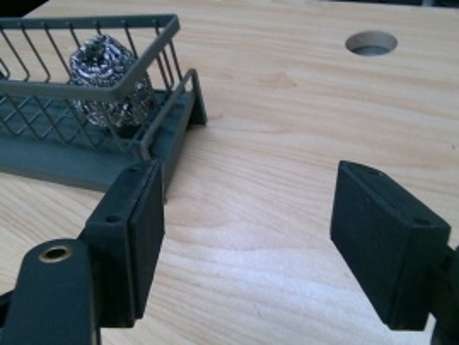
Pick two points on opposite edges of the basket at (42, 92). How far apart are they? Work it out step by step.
True span ≈ 13.3 cm
Edges: (41, 19), (45, 180)
Span in pixels = √((45 − 41)² + (180 − 19)²) = 161 px
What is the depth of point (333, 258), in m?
0.228
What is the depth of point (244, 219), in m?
0.258
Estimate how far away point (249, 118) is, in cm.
32.7
